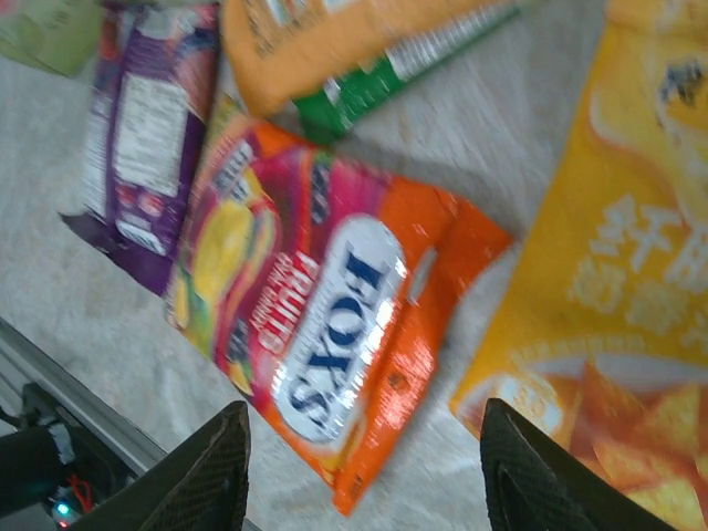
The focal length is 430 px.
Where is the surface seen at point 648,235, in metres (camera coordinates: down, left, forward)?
(-0.008, -0.073, 0.108)

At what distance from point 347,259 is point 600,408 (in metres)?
0.096

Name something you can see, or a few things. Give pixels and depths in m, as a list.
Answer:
- yellow-orange packet [620, 277]: 0.113 m

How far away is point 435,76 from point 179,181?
0.153 m

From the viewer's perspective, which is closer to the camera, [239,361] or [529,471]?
[529,471]

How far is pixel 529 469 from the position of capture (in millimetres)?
69

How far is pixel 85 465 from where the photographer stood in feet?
1.157

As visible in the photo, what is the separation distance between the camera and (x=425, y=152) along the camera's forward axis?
6.70 inches

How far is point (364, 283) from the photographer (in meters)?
0.163

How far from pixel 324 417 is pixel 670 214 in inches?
5.40

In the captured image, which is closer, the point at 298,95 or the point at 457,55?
the point at 457,55

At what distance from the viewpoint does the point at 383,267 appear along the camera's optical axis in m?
0.158

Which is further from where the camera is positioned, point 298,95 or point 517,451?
point 298,95

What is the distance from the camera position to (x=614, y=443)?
11.5cm

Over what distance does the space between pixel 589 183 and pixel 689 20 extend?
0.138 ft

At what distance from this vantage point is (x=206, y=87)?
0.235m

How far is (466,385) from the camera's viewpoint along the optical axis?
0.148 metres

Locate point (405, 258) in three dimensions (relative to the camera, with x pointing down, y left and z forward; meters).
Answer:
(-0.003, -0.017, 0.154)
